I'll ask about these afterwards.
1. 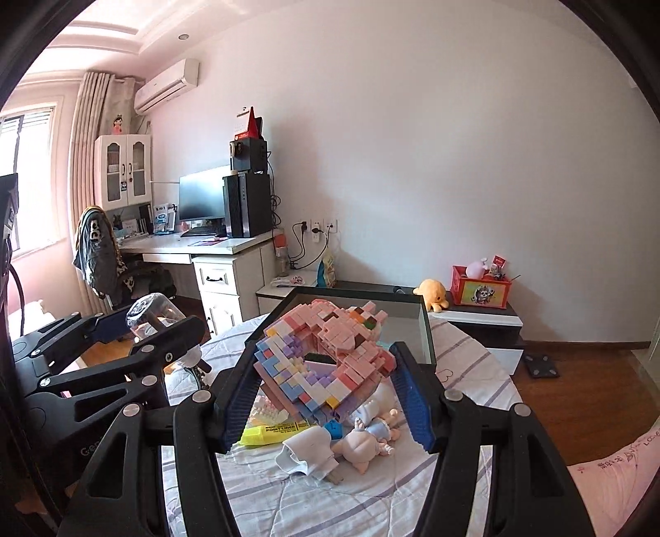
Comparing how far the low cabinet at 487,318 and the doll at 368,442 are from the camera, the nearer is the doll.
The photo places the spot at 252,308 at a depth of 1402 mm.
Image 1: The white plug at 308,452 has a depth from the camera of 207 mm.
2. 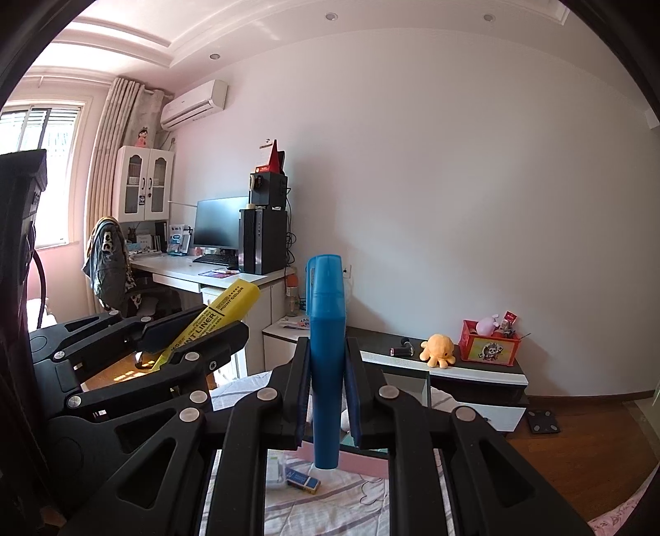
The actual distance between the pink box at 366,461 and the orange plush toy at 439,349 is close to 1004 mm.
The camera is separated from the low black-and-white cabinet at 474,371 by 1063 mm.
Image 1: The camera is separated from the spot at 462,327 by 1127 mm.
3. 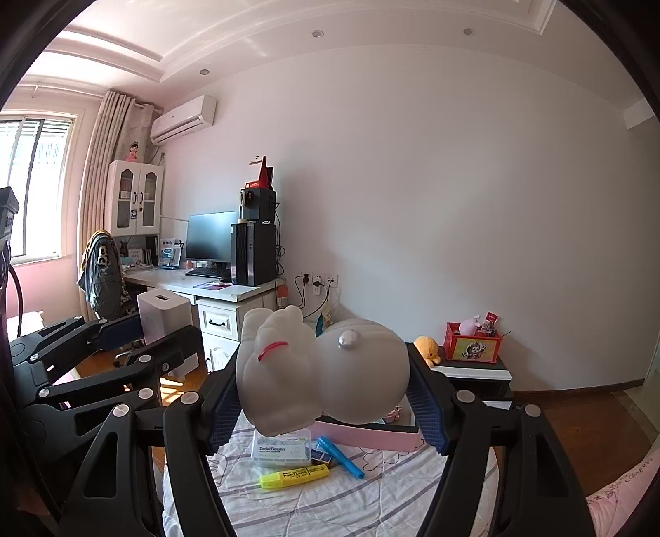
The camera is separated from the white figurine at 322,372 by 83 mm.
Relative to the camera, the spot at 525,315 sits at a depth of 1280 mm.
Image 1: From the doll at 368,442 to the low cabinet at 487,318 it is 1171 mm.
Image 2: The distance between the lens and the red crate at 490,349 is 1109 mm.
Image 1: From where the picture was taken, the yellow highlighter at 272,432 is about 256 mm away.
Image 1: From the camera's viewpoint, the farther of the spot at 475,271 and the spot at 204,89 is the spot at 204,89.
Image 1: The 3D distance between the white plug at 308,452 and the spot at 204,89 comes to 2379 mm.
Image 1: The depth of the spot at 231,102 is 1456 mm.
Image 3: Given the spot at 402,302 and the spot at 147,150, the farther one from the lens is the spot at 147,150.
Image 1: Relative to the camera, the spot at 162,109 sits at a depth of 1636 mm.
